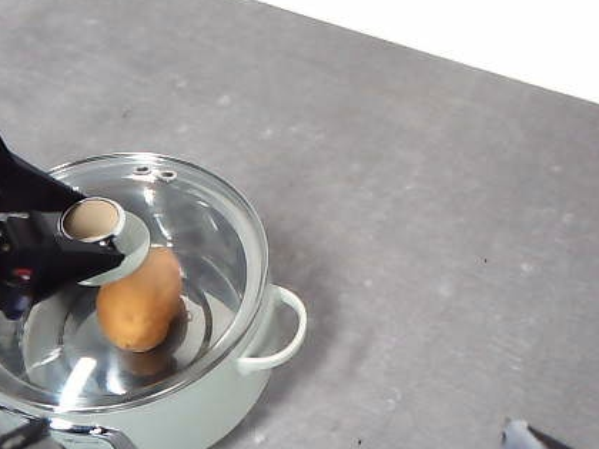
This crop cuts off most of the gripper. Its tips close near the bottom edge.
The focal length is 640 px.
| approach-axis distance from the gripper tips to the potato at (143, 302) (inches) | 14.4 |
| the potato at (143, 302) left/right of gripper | left |
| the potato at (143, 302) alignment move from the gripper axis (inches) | left: 4.3 / down: 4.3 |
